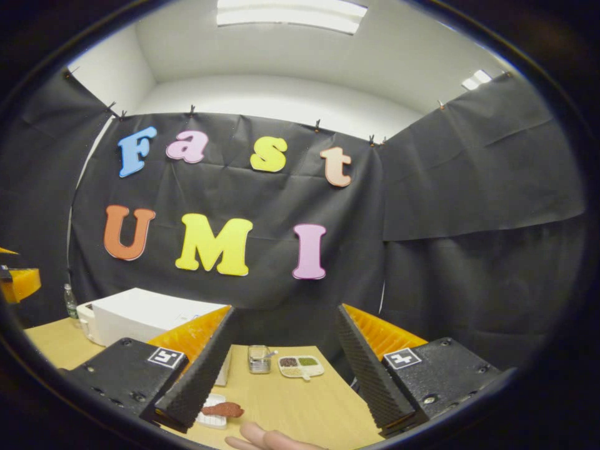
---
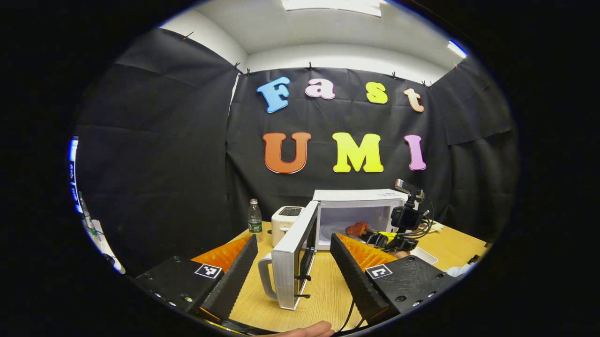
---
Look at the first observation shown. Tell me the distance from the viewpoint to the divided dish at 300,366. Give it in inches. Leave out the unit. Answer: 22.1
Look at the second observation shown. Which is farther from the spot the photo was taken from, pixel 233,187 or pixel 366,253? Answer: pixel 233,187
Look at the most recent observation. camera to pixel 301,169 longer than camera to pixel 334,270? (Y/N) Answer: Y
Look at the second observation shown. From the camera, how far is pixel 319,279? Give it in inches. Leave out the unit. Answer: 12.2
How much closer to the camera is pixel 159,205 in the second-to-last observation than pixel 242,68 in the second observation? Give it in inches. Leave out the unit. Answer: 7.2
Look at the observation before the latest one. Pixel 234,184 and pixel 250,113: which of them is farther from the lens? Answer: pixel 250,113
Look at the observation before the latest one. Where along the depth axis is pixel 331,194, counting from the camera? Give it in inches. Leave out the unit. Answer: 41.2
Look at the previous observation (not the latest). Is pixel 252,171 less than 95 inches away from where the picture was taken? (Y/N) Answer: Y
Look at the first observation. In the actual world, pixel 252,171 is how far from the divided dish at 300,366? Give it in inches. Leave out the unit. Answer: 40.3
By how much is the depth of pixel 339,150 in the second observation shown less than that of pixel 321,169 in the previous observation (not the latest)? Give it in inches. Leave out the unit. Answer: 6.2
